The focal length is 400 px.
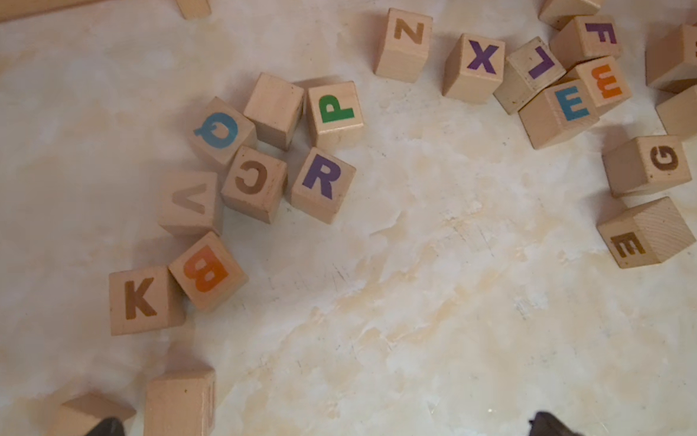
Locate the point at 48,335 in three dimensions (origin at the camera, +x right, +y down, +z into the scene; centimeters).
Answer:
(-17.0, 6.2, 21.2)

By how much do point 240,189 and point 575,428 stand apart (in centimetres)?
23.5

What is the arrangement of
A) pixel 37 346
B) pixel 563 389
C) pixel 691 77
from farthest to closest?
pixel 691 77 > pixel 563 389 > pixel 37 346

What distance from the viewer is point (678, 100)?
290 mm

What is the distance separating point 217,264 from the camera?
0.207 m

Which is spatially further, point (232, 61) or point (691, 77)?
point (691, 77)

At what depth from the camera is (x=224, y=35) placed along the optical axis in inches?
10.56

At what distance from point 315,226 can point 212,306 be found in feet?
0.252

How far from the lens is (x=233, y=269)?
0.208 metres

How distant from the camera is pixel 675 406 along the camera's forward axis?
25.8cm

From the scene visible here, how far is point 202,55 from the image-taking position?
0.263 meters

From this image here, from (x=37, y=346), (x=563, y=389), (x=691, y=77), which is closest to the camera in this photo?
(x=37, y=346)

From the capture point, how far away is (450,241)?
0.260 meters

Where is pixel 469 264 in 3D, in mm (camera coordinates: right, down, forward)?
(75, 27, 258)

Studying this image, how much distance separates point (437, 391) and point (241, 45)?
244 mm

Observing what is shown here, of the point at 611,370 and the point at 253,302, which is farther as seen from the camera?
the point at 611,370

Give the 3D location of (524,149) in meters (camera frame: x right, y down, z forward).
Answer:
(0.120, -0.045, 0.282)

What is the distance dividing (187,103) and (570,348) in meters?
0.283

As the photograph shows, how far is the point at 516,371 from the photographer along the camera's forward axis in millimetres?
248

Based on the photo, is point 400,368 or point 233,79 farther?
point 233,79

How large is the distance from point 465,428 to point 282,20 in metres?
0.273

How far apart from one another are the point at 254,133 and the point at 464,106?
5.83 inches

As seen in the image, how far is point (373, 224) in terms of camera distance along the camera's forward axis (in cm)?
25.5
